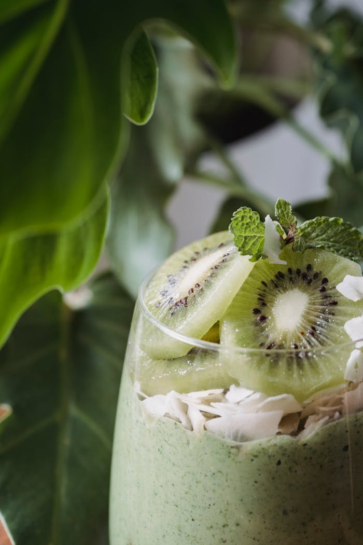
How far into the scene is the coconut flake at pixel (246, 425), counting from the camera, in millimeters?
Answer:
About 280 mm.
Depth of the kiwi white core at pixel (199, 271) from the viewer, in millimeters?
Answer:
About 310 mm.
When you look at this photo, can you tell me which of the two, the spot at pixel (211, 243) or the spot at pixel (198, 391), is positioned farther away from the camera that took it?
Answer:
The spot at pixel (211, 243).
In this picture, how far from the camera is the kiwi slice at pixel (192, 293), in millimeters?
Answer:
About 301 mm.
